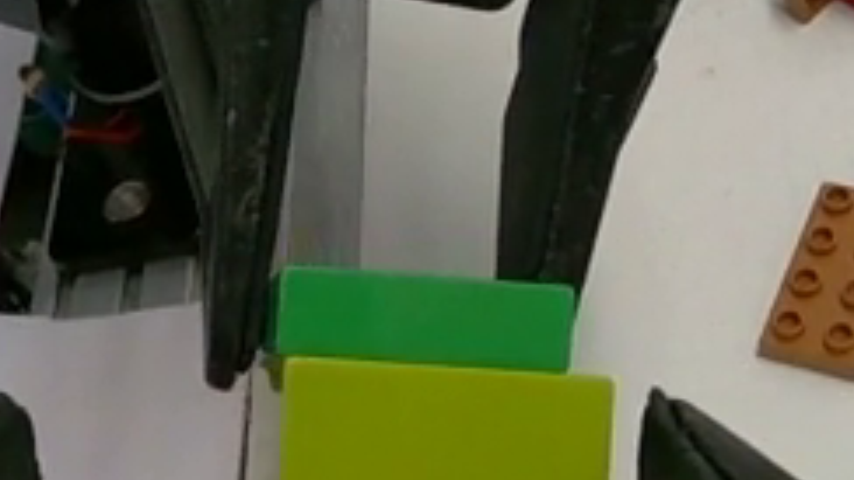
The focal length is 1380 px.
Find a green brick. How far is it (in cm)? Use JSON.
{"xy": [334, 310], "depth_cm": 14.3}
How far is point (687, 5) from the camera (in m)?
0.52
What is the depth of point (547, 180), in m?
0.18
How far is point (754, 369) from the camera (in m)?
0.43
